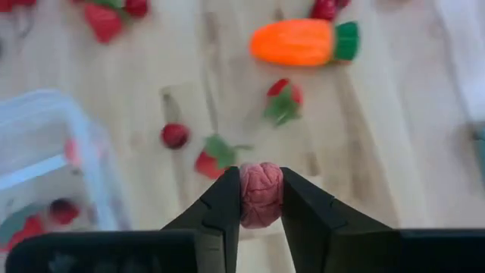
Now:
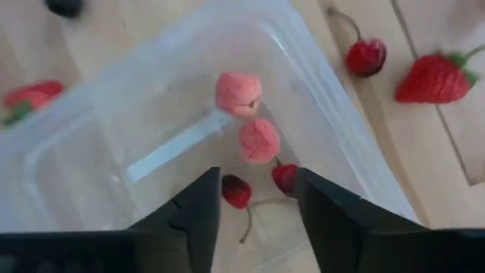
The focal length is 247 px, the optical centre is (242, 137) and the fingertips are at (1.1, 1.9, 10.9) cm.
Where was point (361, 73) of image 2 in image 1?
[171, 146]
